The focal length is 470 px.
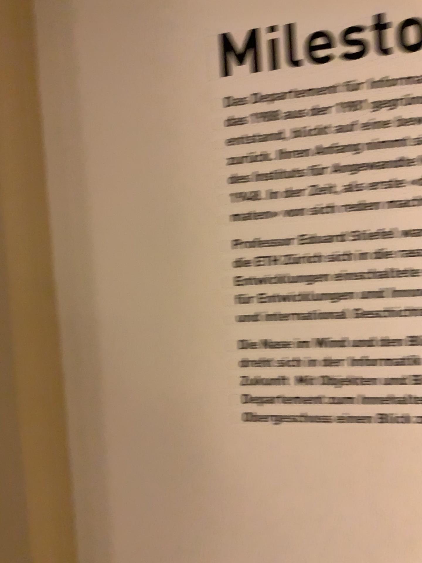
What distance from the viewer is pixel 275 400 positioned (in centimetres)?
83

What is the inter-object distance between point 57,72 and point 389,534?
1.01m

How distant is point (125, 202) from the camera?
0.86m

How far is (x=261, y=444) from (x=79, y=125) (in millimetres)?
668

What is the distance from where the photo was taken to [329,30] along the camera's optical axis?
779 millimetres

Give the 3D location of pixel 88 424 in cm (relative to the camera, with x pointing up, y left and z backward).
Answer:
(-29, 23, -90)

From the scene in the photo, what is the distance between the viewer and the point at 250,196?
0.82 meters

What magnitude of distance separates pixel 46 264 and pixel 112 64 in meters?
0.38

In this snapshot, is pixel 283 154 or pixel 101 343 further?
pixel 101 343

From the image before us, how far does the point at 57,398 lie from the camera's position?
88 centimetres

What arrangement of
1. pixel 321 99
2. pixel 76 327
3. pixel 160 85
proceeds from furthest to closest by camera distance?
1. pixel 76 327
2. pixel 160 85
3. pixel 321 99

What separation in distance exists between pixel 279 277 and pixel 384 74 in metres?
0.37

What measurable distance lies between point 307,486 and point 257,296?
34 centimetres

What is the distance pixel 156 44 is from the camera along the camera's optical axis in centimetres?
83

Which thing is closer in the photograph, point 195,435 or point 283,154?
point 283,154

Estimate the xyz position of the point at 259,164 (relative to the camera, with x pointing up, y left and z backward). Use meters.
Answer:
(0.19, -0.08, -0.81)

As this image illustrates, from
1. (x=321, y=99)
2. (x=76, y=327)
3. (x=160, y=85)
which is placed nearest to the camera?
(x=321, y=99)

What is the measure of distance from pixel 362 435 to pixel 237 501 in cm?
26

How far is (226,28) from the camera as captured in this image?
808 mm

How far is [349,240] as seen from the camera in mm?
806

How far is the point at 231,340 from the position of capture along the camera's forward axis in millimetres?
842

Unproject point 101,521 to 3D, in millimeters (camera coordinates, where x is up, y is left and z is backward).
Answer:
(-474, 210, -909)
